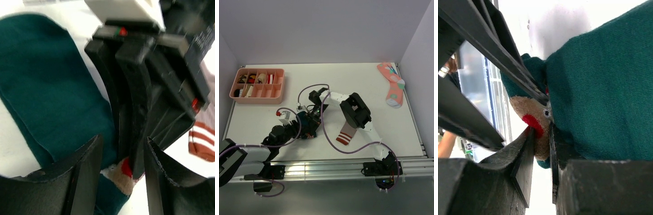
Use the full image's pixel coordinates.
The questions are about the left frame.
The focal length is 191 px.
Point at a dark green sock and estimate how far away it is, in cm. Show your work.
Position in the image: (39, 87)
Endpoints: (6, 18), (120, 209)
Apparent span = √((120 - 6)² + (209 - 18)²) = 222 px
True span ≈ 19.1 cm
Depth = focal length × true span / apparent span = 191 × 19.1 / 222 = 16.4 cm
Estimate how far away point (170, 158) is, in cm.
9.9
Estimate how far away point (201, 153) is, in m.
0.298
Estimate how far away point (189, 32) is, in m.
0.135
